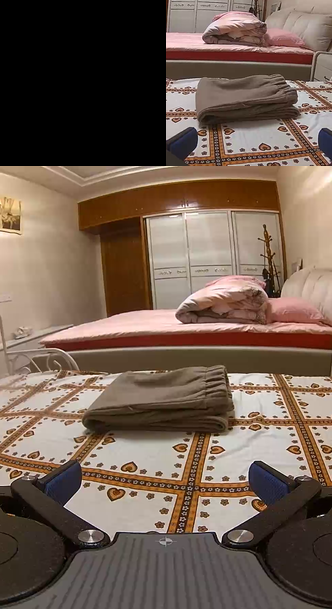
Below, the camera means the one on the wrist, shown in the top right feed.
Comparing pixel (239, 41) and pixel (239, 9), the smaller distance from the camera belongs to pixel (239, 41).
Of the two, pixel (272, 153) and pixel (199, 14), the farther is pixel (199, 14).
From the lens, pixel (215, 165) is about 0.31 m away.
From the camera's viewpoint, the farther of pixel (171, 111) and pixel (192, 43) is pixel (192, 43).
